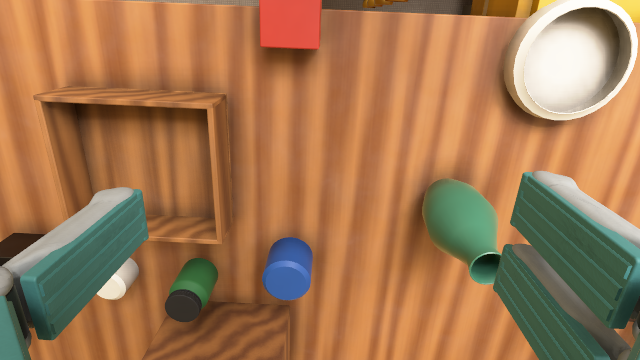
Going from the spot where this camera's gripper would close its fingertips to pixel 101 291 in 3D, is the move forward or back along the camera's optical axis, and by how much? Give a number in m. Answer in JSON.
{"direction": "forward", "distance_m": 0.480}

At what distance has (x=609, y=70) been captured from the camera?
1.640ft

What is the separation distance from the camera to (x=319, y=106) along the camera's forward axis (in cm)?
53.4

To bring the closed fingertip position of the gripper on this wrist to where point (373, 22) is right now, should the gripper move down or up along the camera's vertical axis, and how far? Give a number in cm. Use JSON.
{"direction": "up", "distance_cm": 21.4}

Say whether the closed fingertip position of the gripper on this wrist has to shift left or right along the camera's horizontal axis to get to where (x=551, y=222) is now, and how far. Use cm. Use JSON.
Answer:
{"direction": "right", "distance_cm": 6.1}

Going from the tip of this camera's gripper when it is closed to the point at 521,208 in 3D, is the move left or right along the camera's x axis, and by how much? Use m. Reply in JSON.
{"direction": "right", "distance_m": 0.060}

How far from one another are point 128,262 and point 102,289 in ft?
0.174

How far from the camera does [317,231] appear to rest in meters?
0.612

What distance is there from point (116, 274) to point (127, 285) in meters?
0.027

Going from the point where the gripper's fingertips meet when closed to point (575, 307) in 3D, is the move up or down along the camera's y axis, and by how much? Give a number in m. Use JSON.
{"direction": "down", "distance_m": 0.019}

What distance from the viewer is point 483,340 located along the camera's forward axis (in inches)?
27.04

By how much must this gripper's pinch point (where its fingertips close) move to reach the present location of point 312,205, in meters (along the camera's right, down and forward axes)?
(-0.013, 0.025, 0.464)

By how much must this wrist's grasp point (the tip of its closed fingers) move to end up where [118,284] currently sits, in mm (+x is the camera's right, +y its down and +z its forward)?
(-315, 148, 473)

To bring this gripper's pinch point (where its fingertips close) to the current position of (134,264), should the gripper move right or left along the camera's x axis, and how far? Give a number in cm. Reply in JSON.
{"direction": "left", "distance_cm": 30.9}

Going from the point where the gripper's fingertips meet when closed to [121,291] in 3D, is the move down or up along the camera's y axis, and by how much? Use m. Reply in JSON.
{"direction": "down", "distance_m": 0.161}

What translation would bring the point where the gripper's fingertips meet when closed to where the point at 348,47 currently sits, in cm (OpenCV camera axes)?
(3.5, -18.6, 37.4)

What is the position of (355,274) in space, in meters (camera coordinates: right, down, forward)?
(0.059, 0.156, 0.641)

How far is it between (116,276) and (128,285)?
0.028 meters

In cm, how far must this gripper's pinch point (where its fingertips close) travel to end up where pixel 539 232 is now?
6.4

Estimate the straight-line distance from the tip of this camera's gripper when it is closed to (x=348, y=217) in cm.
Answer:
47.4
